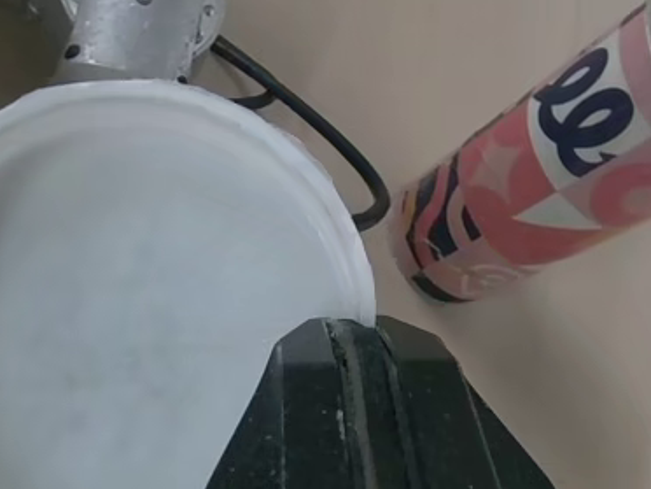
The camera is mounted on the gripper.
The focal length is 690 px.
Q: distance between the white lid seen at (62, 379) and point (335, 284)? Answer in mm. Just the number.
50

How far is it from point (205, 297) over to point (504, 463)? Answer in mm. Just the number.
63

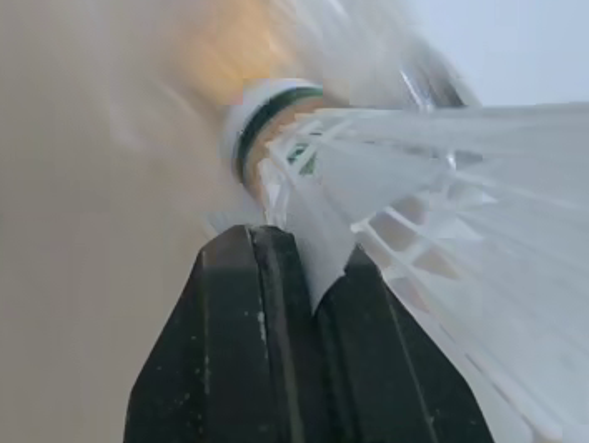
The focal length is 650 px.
Q: distance between point (360, 353) and point (185, 295)? Answer in mm. Just the number.
20

How far is it from point (278, 242) over to point (195, 292)? Answer in mm. Just the number.
14

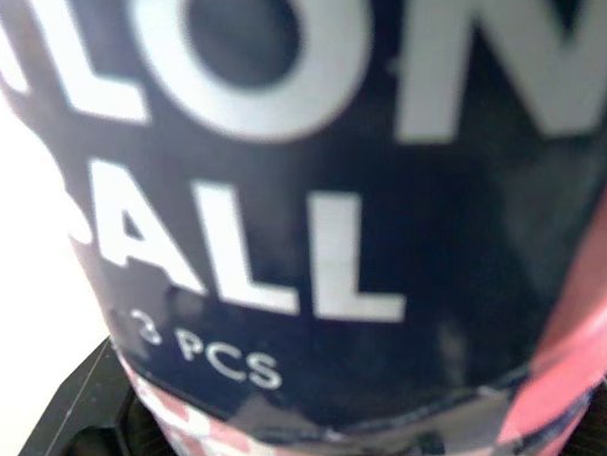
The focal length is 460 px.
Q: distance between point (606, 436) and point (49, 20)? Answer in mm. Just the number.
77

How far is it from point (546, 103) over to point (560, 443)? Answer in mm. Just the number.
49

